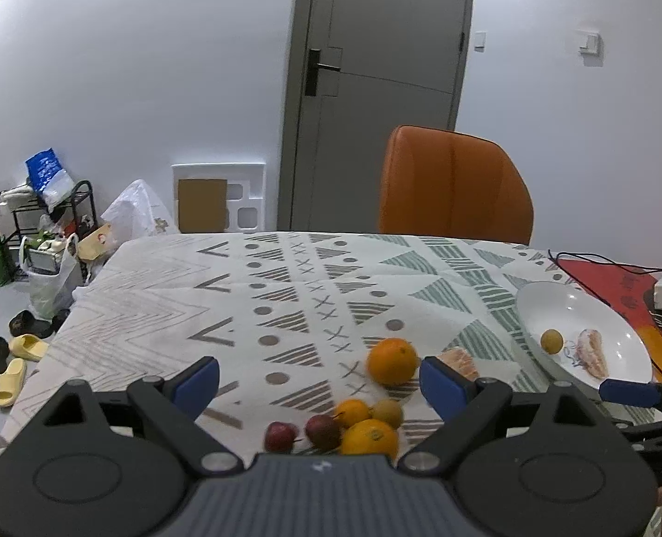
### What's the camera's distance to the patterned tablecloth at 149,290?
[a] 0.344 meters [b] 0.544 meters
a

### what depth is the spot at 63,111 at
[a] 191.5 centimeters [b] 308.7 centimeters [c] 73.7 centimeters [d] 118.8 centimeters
d

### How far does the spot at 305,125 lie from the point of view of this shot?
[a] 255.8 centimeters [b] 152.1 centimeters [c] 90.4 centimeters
b

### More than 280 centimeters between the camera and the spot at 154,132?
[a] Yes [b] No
b

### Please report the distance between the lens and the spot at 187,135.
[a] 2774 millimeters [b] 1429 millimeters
b

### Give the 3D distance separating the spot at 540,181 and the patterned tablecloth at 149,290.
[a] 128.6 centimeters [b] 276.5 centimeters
a

